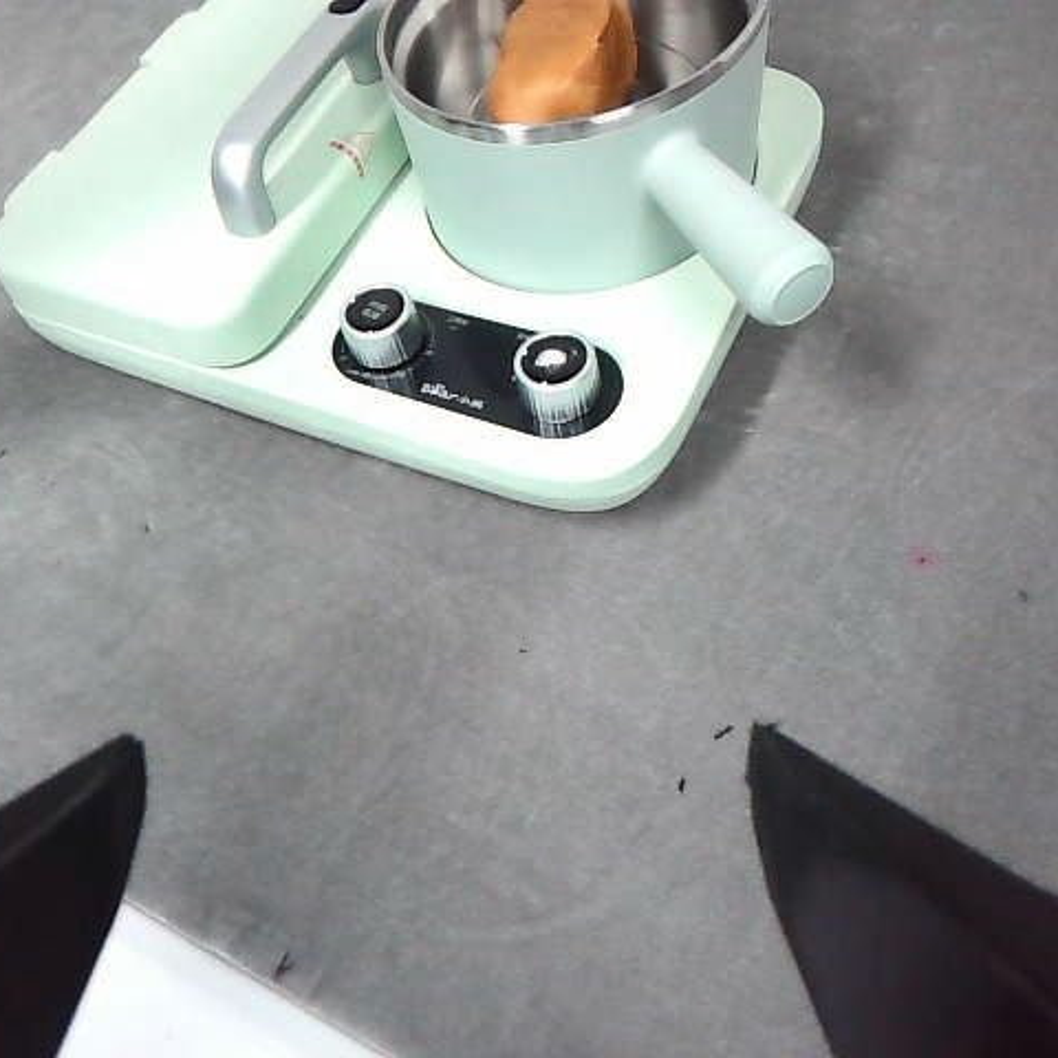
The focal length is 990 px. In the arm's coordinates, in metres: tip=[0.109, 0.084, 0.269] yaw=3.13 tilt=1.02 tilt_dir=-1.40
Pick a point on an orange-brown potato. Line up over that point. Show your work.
Orange-brown potato: pixel (560, 62)
Spot straight below the gripper: below the picture
Error right in the picture ≈ 0.014 m
Error up in the picture ≈ 0.330 m
Picture right, in the arm's axes = (cos(yaw), sin(yaw)) = (cos(3.13), sin(3.13)) = (-1.000, 0.012)
Picture up, in the arm's axes = (-sin(yaw), cos(yaw)) = (-0.012, -1.000)
Move = error right × picture right + error up × picture up = 0.014 × (-1.000, 0.012) + 0.330 × (-0.012, -1.000) = (-0.018, -0.330) m
New position = tip + move = (0.109, 0.084) + (-0.018, -0.330) = (0.091, -0.246) m
Distance to move = √((-0.018)² + (-0.330)²) = 0.330 m
Lined up before moving (within 0.02 m)? 0.330 ≥ 0.02, so no
